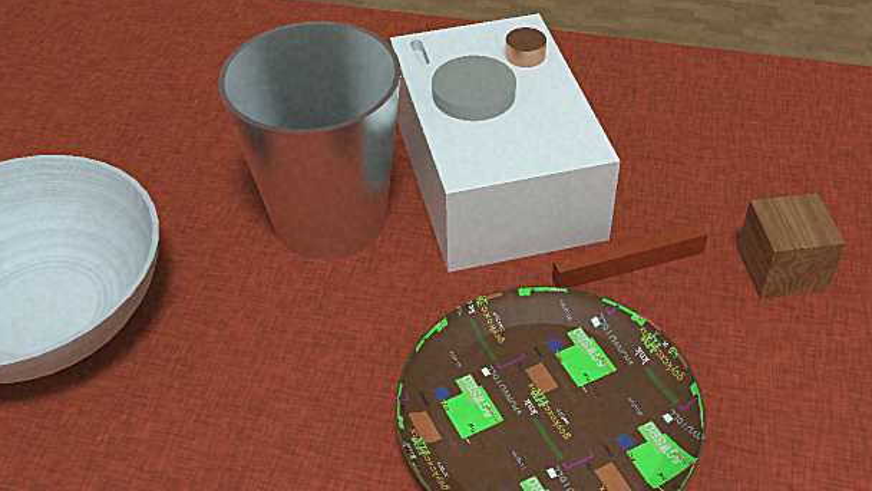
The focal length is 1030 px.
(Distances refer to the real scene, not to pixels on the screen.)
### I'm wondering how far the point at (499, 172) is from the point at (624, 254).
8.2cm

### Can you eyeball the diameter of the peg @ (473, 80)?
4.6cm

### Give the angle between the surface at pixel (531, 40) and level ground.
0°

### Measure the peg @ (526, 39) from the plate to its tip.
1.1cm

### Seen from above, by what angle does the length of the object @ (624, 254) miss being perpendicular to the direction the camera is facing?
17°

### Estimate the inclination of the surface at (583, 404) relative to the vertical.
90°

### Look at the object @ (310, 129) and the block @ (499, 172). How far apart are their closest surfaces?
1.5cm

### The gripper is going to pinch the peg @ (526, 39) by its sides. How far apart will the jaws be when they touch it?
2.3cm

